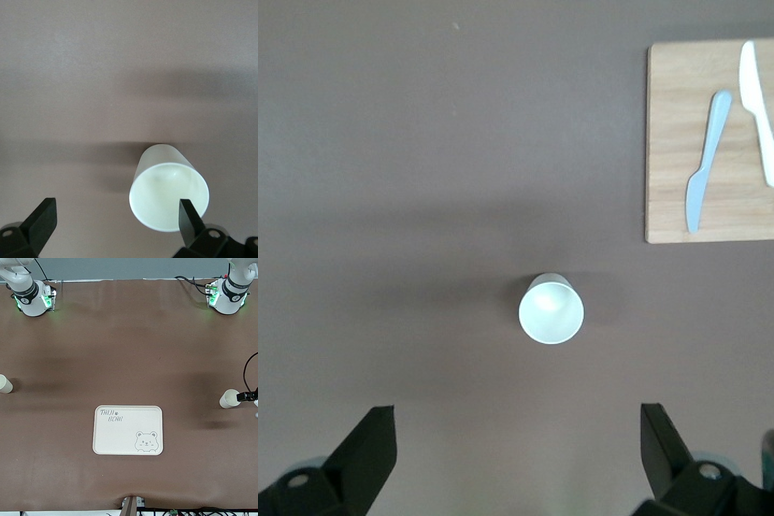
[request] Depth of pixel column 620, row 138 from the viewer? (Unit: inches)
[reply] 20.3 inches
[request] Depth of pixel column 271, row 214 from the viewer? (Unit: inches)
[reply] 22.3 inches
[request] Depth of pixel column 706, row 244 from the viewer? (Unit: inches)
[reply] 21.2 inches
[request] Depth of pixel column 621, row 384 from the viewer? (Unit: inches)
[reply] 23.2 inches
